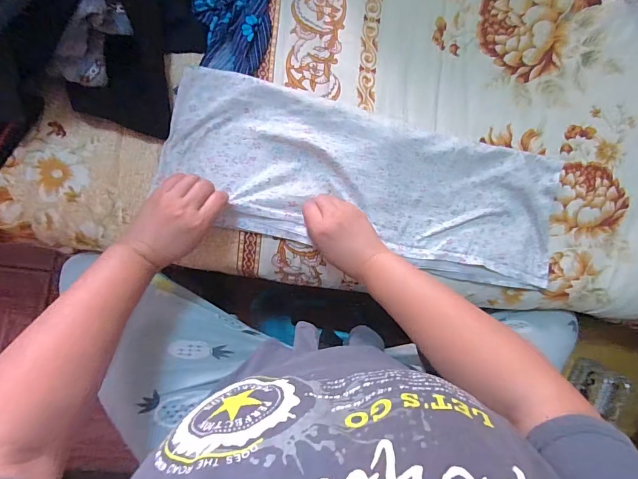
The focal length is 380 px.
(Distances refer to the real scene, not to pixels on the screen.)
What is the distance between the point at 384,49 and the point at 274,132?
203 millimetres

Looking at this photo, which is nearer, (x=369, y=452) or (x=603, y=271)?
(x=369, y=452)

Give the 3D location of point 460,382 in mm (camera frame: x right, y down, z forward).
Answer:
(124, 126, 329)

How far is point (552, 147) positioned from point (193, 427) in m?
0.58

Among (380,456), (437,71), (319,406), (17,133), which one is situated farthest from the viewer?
(437,71)

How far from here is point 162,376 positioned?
0.47 m

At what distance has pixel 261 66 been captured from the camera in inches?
19.26

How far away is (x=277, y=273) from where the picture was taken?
52.1cm

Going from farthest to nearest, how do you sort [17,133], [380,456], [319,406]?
[17,133] > [319,406] > [380,456]

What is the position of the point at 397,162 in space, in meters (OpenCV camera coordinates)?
(0.103, -0.101, 0.487)

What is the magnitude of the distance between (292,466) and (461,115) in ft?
1.61

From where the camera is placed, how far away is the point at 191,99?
0.47 m

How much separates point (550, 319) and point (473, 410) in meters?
0.43

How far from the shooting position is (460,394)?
255 mm

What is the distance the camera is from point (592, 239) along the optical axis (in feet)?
1.77

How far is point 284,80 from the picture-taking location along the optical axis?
1.619 ft

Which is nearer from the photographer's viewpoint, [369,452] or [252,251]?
[369,452]

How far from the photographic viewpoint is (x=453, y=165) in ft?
1.64

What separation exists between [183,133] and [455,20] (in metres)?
0.43

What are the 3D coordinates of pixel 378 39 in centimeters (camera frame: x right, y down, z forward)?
(8.4, -28.3, 51.9)

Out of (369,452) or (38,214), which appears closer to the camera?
(369,452)

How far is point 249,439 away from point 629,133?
2.171 ft

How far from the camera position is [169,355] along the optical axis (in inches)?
18.65
